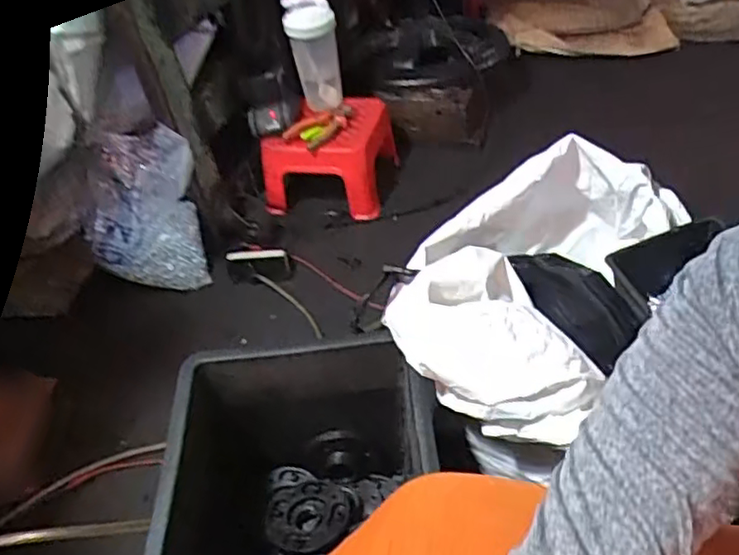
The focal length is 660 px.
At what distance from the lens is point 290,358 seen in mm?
743

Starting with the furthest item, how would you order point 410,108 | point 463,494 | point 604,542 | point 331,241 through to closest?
point 410,108 → point 331,241 → point 463,494 → point 604,542

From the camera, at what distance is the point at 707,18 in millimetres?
2333

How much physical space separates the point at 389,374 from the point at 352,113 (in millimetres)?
766

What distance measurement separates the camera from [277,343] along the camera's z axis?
3.609 ft

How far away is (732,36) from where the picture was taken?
86.00 inches

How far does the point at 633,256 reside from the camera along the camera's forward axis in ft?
2.34

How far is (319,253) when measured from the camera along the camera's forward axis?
50.28 inches

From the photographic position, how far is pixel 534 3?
241.1 cm

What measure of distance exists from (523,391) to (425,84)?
3.386ft

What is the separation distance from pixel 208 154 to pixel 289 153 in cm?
15.4

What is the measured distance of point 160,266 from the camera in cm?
119.2

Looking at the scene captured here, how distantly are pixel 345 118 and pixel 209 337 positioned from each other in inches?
20.60

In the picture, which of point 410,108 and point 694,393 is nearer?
point 694,393

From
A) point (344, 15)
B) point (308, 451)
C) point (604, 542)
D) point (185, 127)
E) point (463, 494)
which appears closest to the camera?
point (604, 542)

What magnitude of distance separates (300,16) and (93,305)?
669 millimetres

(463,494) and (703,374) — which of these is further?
(463,494)

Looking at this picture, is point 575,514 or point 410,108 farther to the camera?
point 410,108

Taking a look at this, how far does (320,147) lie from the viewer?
4.179 ft

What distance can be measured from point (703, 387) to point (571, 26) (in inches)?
85.29

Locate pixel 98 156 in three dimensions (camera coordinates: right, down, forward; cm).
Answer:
(-47.6, -21.2, 116.2)

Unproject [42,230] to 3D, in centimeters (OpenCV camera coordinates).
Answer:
(-71.7, -10.3, 144.9)

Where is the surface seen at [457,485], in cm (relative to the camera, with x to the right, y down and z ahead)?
(5.9, 14.0, 44.6)
